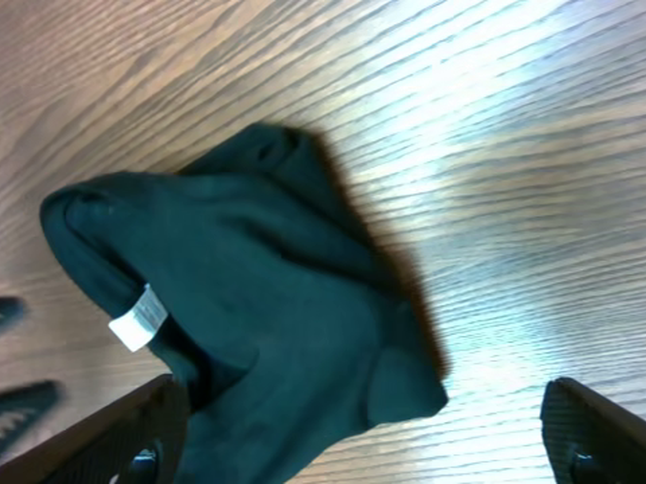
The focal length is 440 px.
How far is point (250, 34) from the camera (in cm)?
26.7
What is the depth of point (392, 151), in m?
0.26
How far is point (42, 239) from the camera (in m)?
0.38
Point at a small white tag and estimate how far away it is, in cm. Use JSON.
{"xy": [135, 327], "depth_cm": 27.4}
